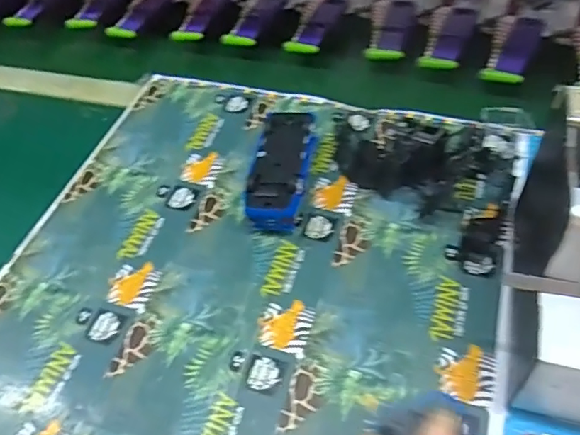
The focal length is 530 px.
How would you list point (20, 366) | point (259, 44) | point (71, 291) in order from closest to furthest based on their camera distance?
point (20, 366) < point (71, 291) < point (259, 44)

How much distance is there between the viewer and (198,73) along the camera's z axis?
71.1 centimetres

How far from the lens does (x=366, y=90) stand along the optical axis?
2.075 feet

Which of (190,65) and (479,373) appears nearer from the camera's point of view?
(479,373)

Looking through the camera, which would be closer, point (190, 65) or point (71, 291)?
point (71, 291)

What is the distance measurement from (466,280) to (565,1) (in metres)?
0.430

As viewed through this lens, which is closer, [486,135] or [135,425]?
[135,425]

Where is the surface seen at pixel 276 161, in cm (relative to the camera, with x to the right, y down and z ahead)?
(-1.2, -5.2, 48.5)

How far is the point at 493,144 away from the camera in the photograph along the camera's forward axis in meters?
0.531

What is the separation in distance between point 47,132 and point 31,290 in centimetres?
23.2

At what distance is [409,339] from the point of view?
0.408 m

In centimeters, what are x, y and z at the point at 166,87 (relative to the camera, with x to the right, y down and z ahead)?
(-14.9, -15.7, 63.4)

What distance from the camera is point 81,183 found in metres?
0.544

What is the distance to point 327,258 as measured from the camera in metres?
0.464

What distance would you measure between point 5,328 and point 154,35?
0.440 m

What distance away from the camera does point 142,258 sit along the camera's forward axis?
478 millimetres

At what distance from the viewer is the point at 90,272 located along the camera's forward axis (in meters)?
0.473

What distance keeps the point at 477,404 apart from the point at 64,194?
0.427 m

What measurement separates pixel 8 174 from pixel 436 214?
1.501ft

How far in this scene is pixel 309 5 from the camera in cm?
69.6

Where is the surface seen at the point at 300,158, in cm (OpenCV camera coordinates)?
(1.0, -5.4, 48.1)

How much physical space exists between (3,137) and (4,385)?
0.321m

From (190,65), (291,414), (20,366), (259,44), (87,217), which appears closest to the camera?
(291,414)
